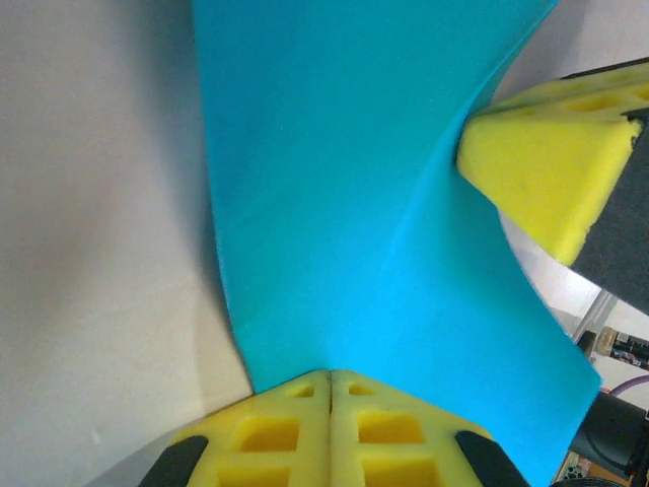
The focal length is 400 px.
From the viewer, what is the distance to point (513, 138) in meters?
0.095

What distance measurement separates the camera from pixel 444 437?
0.204 feet

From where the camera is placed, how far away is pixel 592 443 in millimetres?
342

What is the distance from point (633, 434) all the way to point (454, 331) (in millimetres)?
326

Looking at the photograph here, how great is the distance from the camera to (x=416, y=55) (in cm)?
8.2

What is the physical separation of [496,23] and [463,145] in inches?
1.19

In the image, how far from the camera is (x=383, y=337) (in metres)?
0.107

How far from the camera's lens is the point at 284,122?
2.57 inches

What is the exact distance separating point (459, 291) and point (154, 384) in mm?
95

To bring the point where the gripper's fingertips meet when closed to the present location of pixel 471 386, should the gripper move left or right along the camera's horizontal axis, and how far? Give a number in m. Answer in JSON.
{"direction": "right", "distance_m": 0.049}

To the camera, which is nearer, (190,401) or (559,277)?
(190,401)

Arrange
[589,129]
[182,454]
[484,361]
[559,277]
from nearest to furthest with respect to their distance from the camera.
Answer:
[182,454] → [589,129] → [484,361] → [559,277]

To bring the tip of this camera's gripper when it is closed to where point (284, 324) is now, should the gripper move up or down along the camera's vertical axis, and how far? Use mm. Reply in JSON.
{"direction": "up", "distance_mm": 19}

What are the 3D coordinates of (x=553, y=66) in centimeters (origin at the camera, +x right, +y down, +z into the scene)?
(8.4, -6.5, 14.5)

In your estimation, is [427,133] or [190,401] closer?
[190,401]

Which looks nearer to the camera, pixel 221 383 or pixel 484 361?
pixel 221 383

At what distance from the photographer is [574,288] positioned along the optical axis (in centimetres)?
30.7

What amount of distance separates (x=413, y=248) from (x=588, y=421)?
355 mm

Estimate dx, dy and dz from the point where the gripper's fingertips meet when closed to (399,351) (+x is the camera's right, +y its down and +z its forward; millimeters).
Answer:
(19, -4, 20)

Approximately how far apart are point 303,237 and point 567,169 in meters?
0.060

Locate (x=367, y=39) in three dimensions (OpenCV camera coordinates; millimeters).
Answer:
(8, -37, 72)

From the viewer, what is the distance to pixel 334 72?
0.069m

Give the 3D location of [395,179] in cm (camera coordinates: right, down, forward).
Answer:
(1.6, -1.4, 9.0)

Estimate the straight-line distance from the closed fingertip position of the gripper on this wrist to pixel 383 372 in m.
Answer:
0.023

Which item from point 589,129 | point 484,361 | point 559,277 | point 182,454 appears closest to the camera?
point 182,454

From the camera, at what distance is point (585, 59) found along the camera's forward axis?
0.559 ft
